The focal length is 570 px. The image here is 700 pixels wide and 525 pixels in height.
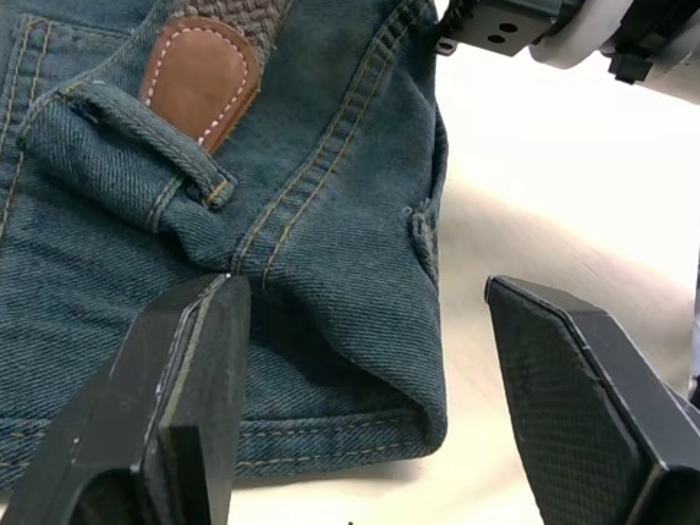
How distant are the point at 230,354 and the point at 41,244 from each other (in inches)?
3.04

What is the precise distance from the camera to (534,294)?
85 millimetres

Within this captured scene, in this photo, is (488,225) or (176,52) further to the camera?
(488,225)

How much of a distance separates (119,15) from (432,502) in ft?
0.607

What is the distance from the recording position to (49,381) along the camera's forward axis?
4.55 inches

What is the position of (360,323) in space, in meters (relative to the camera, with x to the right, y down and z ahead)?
(0.002, 0.016, 0.145)

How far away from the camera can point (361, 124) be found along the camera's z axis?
19.0 cm

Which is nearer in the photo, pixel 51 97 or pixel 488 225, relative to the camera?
pixel 51 97

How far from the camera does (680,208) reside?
0.328m

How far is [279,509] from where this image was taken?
133mm

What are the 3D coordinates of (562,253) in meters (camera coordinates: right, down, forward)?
(0.093, -0.004, 0.251)

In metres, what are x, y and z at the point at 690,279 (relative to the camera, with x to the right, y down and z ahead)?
(0.171, 0.008, 0.288)

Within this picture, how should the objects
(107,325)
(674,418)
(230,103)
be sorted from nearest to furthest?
(674,418), (107,325), (230,103)

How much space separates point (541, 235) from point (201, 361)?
211mm

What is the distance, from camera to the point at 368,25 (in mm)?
204

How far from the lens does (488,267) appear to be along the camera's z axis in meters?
0.218

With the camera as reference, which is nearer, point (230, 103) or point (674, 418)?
point (674, 418)

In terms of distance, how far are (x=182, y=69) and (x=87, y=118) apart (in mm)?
31

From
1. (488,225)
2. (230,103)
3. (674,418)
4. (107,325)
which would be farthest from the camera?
(488,225)

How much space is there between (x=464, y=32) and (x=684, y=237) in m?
0.201

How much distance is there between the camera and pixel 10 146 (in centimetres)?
14.5

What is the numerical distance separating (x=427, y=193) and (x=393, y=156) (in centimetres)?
1.7

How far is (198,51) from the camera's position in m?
0.166
